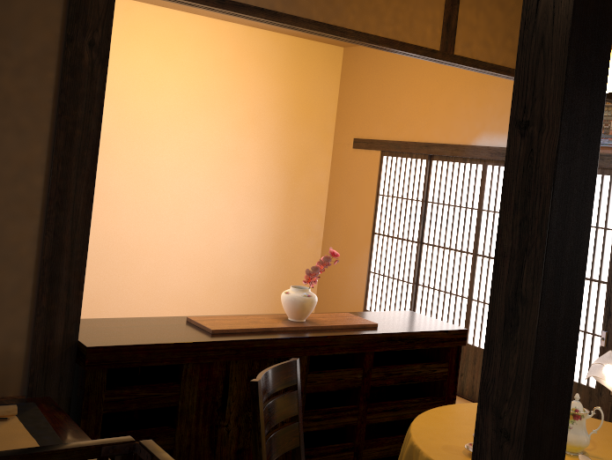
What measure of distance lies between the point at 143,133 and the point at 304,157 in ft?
5.82

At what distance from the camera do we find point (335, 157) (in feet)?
26.9

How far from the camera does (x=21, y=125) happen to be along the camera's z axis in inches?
119

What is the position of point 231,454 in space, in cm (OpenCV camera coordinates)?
(-34, 102, 367)

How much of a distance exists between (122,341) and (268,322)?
84cm

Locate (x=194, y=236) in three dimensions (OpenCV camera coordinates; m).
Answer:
(-1.06, 0.06, 7.47)

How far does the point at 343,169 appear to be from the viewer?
26.5 feet

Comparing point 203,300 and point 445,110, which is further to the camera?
point 203,300

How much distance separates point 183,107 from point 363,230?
2130 mm

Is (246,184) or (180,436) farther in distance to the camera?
(246,184)

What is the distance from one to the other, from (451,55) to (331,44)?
397cm

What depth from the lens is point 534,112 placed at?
4.10 feet

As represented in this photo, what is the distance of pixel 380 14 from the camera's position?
3.94 metres

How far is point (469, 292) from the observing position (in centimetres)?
664

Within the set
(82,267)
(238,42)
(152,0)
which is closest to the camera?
(82,267)

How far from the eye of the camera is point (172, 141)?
23.6ft

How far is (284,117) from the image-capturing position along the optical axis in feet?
25.8

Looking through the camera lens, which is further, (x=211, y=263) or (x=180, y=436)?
(x=211, y=263)

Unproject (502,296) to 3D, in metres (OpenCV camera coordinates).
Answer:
(0.32, 0.11, 1.30)

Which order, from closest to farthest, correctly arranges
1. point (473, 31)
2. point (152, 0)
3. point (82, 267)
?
1. point (82, 267)
2. point (473, 31)
3. point (152, 0)

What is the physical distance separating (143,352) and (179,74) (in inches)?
170

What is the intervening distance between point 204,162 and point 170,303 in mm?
1363

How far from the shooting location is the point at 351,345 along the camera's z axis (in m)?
3.97
